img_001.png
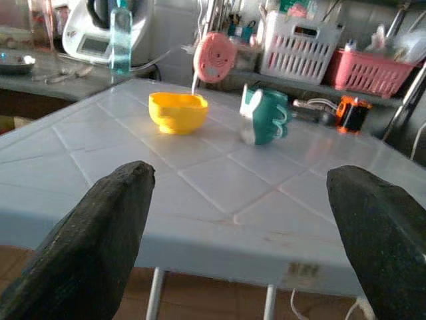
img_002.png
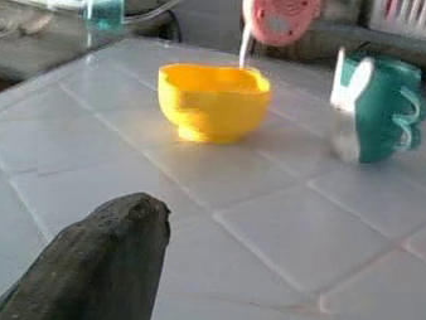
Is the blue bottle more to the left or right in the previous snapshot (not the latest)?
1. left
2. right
1. left
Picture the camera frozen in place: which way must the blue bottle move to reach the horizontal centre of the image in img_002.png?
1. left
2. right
2. right
